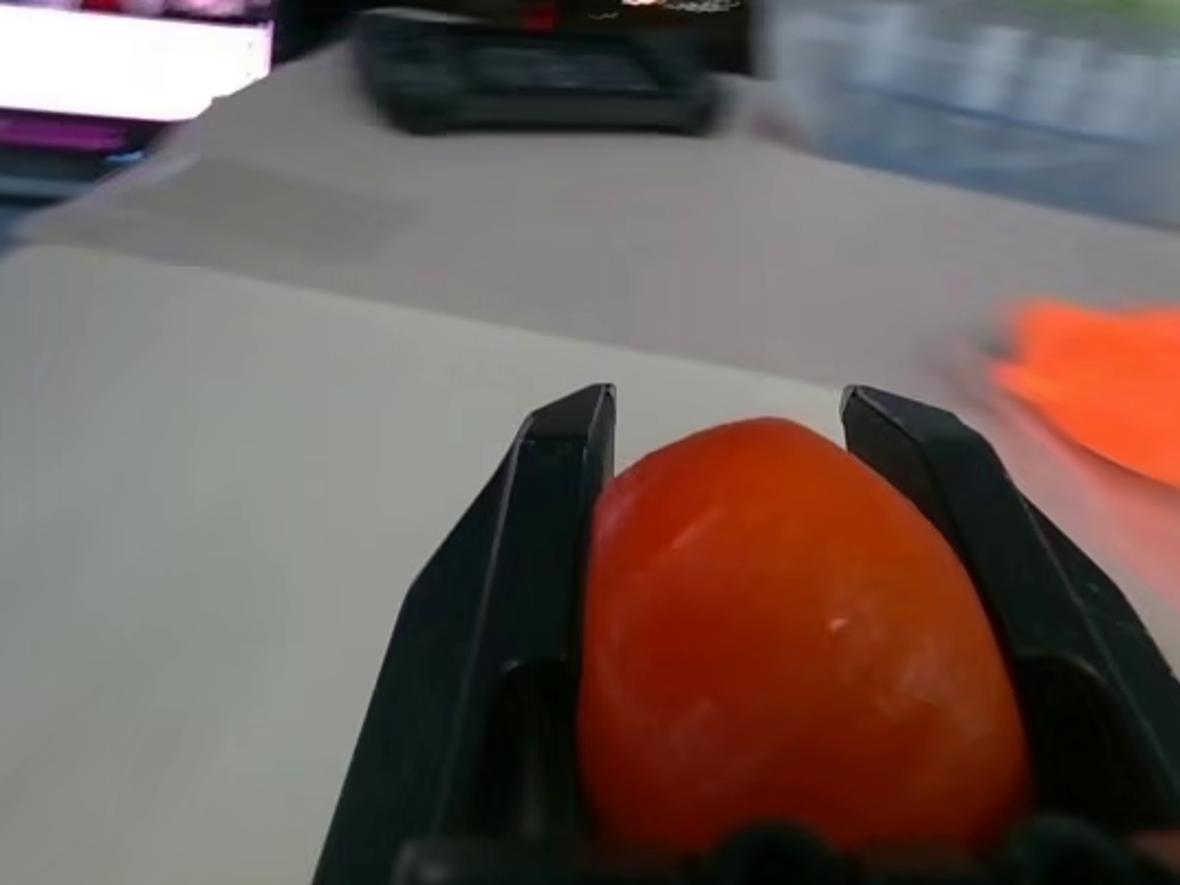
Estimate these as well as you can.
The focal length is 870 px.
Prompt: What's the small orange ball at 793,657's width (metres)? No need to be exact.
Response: 0.03

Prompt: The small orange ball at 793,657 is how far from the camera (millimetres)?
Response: 58

